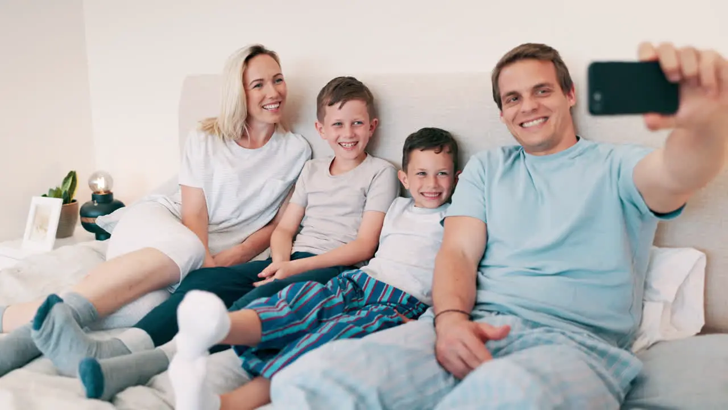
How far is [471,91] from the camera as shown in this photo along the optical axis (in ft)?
5.42

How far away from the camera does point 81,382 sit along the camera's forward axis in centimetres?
108

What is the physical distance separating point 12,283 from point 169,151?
1.24 meters

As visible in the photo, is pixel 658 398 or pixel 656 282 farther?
pixel 656 282

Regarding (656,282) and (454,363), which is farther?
(656,282)

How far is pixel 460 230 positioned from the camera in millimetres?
1396

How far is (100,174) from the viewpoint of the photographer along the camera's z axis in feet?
8.25

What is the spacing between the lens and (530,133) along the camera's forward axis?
133 centimetres

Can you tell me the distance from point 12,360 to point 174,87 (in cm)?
169

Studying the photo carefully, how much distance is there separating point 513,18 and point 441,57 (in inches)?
10.2

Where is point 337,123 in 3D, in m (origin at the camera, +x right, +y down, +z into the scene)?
(-0.08, -0.24, 1.77)

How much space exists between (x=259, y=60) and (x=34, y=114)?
4.59 feet

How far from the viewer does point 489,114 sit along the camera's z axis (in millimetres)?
1623

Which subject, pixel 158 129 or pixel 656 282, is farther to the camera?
pixel 158 129

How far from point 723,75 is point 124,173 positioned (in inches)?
108

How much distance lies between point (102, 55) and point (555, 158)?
236cm

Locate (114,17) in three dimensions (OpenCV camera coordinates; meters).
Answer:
(-1.17, -0.88, 2.77)

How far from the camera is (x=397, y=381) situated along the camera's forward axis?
1001 millimetres

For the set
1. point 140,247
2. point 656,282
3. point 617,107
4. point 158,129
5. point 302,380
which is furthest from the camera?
point 158,129

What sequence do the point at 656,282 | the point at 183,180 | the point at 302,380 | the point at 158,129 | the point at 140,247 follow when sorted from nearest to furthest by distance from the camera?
the point at 302,380 < the point at 656,282 < the point at 140,247 < the point at 183,180 < the point at 158,129

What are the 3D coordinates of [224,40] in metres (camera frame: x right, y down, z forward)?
(-0.57, -0.68, 2.43)

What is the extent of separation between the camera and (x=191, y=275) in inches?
62.2

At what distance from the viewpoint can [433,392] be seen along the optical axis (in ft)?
3.40
